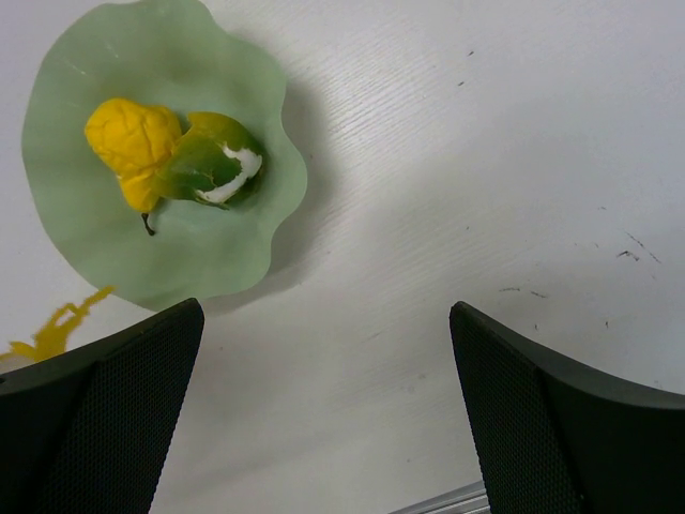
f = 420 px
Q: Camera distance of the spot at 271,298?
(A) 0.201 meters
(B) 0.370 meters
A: B
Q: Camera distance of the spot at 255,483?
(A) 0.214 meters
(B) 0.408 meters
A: B
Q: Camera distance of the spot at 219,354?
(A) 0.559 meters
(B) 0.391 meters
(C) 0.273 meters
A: B
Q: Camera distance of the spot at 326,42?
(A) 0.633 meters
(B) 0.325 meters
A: B
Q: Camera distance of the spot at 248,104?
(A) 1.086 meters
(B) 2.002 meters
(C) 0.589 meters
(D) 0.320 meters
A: D
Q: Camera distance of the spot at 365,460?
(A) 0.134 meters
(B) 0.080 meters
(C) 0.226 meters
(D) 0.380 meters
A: D
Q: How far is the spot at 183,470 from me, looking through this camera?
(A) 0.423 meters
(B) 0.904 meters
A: A
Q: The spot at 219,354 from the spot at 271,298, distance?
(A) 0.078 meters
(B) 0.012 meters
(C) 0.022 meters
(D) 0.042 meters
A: A
